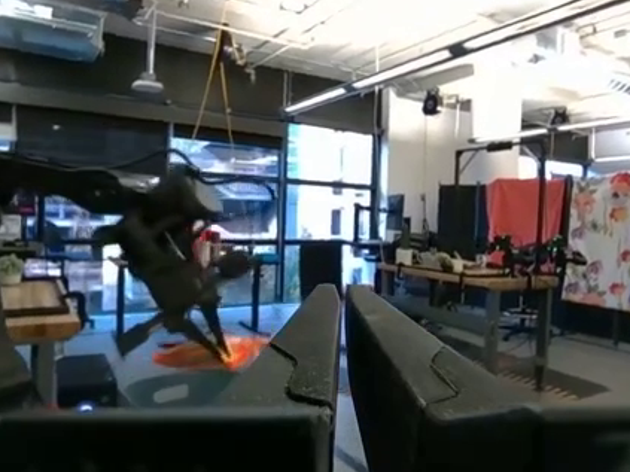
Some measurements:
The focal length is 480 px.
[INFO] front-most of point (432,118), point (502,34): Point (502,34)
[INFO] point (276,188) depth from viewpoint: 4.97 m
[INFO] viewer distance to point (468,46): 3.40 m
[INFO] point (24,58) distance from lens: 3.88 m
[INFO] point (316,466) distance from lens: 0.04 m
[INFO] point (443,29) distance from lens: 3.88 m
